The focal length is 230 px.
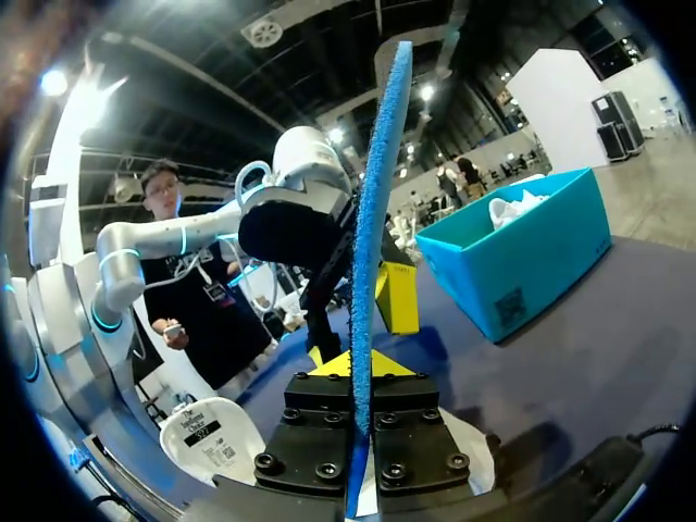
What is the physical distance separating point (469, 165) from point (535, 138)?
107.41 inches

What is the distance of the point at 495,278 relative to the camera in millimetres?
239

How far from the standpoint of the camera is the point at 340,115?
17.719 ft

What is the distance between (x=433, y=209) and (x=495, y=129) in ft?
10.927

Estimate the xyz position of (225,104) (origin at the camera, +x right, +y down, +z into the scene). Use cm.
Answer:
(-309.0, -364.8, 346.6)

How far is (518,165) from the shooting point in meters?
5.051

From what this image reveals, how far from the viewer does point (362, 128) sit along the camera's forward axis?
6.108 metres

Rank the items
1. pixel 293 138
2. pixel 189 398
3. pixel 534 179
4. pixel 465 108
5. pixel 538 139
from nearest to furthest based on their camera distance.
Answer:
pixel 293 138
pixel 534 179
pixel 189 398
pixel 538 139
pixel 465 108

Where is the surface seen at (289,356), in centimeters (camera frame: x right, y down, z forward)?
(-23.3, 28.2, 66.3)

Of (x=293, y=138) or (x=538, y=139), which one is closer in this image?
(x=293, y=138)

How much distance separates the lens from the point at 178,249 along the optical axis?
1.644 ft

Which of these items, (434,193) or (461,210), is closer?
(461,210)

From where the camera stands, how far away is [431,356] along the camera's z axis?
32.2 centimetres

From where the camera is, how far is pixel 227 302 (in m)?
0.847

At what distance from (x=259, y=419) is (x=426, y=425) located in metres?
0.462

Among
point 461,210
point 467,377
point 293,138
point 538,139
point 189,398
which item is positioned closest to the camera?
point 467,377

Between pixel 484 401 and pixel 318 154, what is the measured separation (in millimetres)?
343

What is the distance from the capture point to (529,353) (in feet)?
0.664

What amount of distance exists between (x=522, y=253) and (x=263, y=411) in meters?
0.546

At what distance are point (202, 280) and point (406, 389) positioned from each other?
0.949 m

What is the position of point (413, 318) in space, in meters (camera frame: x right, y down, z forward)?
(0.028, 0.028, 0.124)

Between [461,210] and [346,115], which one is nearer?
[461,210]

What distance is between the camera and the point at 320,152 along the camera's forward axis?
0.864 feet
